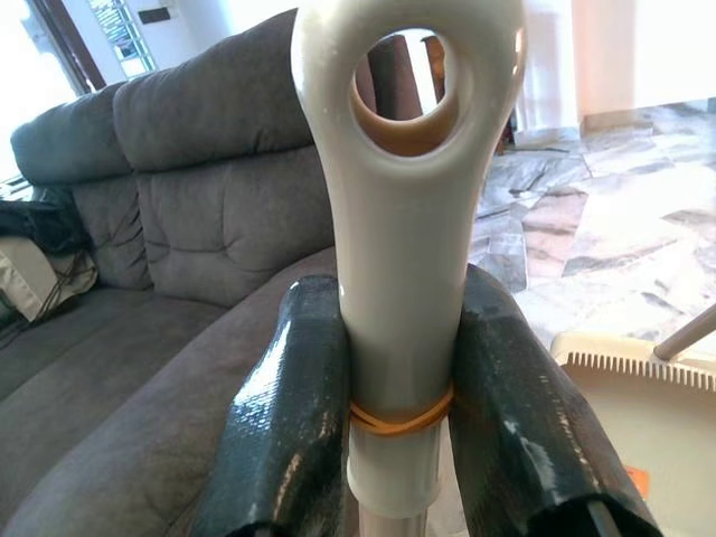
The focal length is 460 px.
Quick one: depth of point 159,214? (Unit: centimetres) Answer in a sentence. The distance between the lens and point 159,214 is 112.2 centimetres.
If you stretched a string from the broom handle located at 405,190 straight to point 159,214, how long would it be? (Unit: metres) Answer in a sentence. The real-world distance between the broom handle located at 405,190 and point 159,214 is approximately 1.180 metres.
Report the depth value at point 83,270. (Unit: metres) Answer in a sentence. The depth of point 83,270 is 1.306 metres.
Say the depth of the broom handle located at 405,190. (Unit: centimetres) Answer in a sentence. The broom handle located at 405,190 is at a depth of 6.0 centimetres.
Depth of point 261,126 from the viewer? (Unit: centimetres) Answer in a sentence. From the lens, point 261,126 is about 83.2 centimetres away.
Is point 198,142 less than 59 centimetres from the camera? No.
